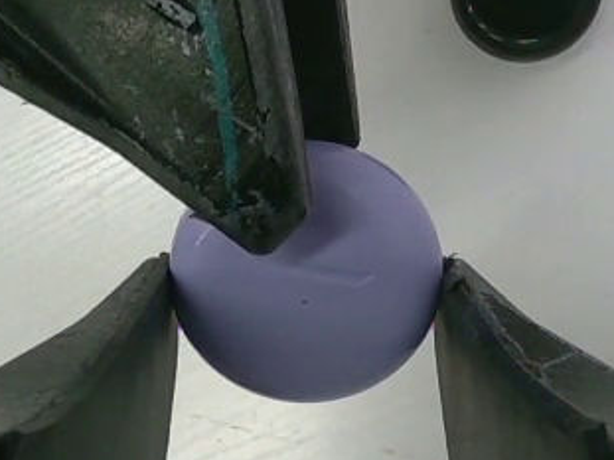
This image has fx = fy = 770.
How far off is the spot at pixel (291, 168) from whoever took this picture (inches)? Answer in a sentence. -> From the viewpoint of this photo, the spot at pixel (291, 168) is 4.4 inches away.
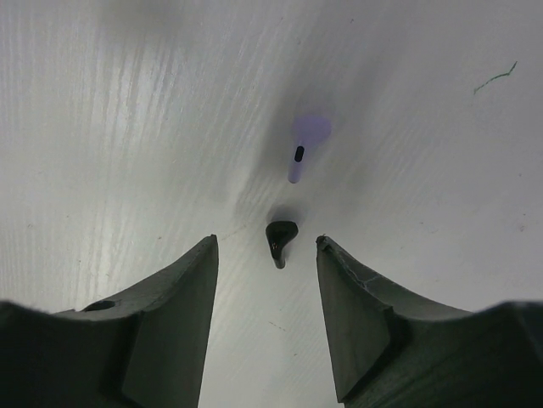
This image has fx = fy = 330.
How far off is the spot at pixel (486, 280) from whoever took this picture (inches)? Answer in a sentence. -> From the viewpoint of this photo, the spot at pixel (486, 280) is 7.5 inches away.
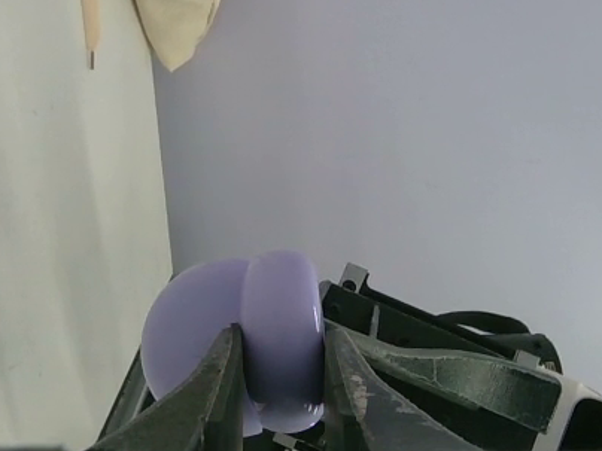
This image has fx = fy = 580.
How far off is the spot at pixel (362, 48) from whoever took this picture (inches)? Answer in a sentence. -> From the viewpoint of this photo, the spot at pixel (362, 48) is 26.9 inches away.
